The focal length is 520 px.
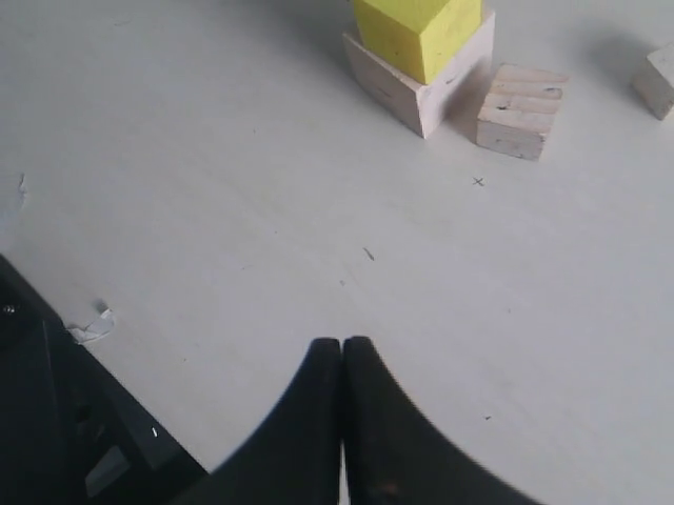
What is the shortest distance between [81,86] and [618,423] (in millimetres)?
580

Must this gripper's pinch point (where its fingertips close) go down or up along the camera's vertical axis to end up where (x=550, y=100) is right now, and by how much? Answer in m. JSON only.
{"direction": "up", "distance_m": 0.129}

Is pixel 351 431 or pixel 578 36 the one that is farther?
pixel 578 36

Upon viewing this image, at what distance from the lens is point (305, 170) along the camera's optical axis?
467 mm

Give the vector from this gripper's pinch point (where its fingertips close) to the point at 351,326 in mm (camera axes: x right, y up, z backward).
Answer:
(11, -43, -302)

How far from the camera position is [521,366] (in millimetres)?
383

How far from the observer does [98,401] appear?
21.06 inches

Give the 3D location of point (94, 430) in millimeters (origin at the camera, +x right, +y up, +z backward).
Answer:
(-250, -206, -544)

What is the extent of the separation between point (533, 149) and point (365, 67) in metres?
0.149

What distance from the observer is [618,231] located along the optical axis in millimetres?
389

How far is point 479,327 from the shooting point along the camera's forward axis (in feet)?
1.302

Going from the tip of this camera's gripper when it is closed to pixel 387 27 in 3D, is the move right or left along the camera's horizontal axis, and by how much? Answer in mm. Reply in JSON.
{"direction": "right", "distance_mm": 33}

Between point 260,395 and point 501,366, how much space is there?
192mm

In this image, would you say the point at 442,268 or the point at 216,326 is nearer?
the point at 442,268

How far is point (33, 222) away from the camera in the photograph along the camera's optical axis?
529mm

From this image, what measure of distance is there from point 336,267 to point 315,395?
348 mm

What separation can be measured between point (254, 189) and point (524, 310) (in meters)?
0.252

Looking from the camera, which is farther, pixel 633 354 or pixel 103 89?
pixel 103 89

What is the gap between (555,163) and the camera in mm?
412

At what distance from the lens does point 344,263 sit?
437 mm

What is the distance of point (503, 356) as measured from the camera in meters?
0.388

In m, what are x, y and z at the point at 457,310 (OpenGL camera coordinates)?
(0.095, -0.061, -0.404)

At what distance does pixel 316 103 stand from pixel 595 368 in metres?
0.315

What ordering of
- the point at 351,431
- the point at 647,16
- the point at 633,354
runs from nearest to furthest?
1. the point at 351,431
2. the point at 633,354
3. the point at 647,16

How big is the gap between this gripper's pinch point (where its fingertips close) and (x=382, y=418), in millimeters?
38

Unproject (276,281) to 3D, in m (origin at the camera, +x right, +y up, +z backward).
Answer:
(-0.051, -0.042, -0.448)

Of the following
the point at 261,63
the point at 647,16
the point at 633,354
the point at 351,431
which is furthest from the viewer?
the point at 261,63
